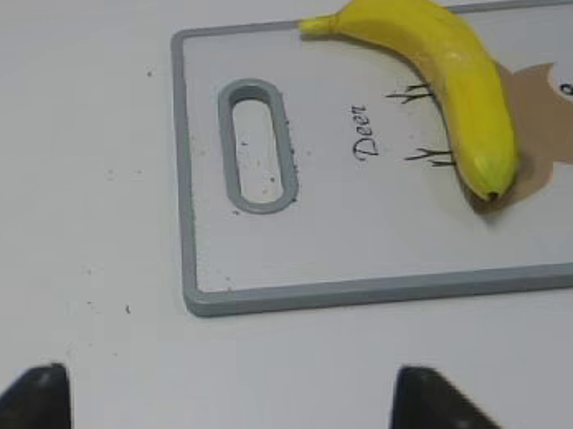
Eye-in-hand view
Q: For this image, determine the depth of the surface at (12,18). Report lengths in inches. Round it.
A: Around 22 in.
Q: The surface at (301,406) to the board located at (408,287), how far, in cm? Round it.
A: Straight line: 8 cm.
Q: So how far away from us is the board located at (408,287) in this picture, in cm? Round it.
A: I'd say 41 cm.
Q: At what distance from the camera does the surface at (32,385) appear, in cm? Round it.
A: Somewhere near 11 cm.
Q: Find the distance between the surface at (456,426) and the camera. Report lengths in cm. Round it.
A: Estimated at 10 cm.
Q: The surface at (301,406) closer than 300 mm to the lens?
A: no
